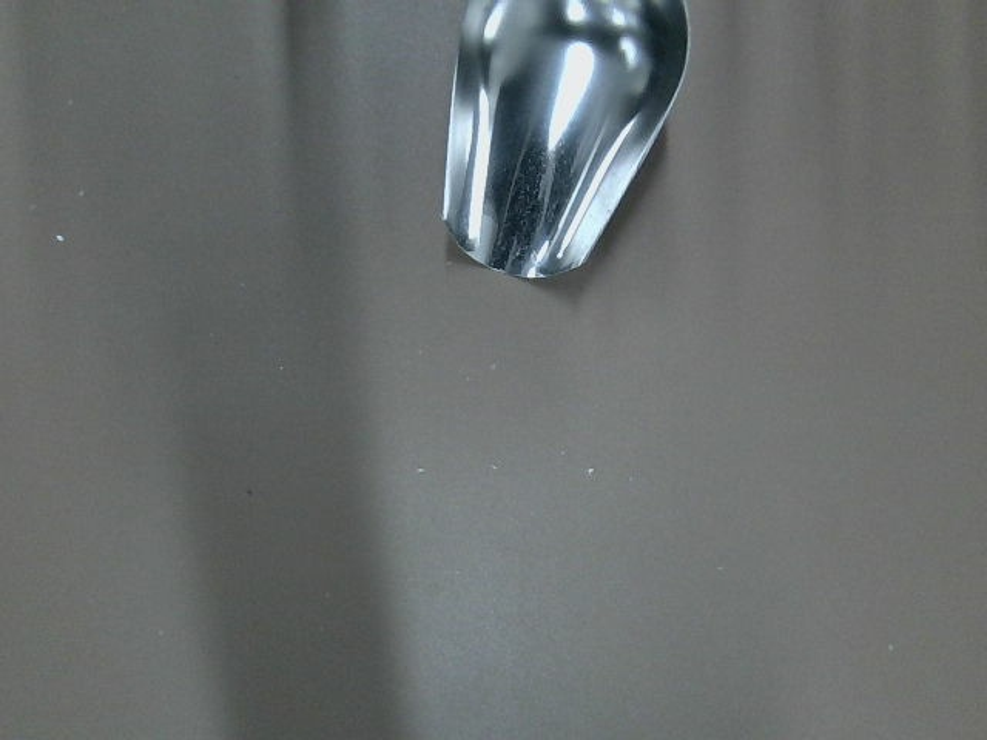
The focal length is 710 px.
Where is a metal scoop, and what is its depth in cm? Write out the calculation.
Pixel: (566, 84)
Endpoints: (451, 127), (652, 142)
Size in pixels = sqrt((652 - 451)**2 + (142 - 127)**2) = 202 px
Physical size ~ 8.9 cm
Depth = focal length * physical size / size in pixels = 710 * 8.9 / 202 = 31.3 cm
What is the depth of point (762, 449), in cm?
35.1
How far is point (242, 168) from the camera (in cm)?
33.5
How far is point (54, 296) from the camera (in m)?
0.335
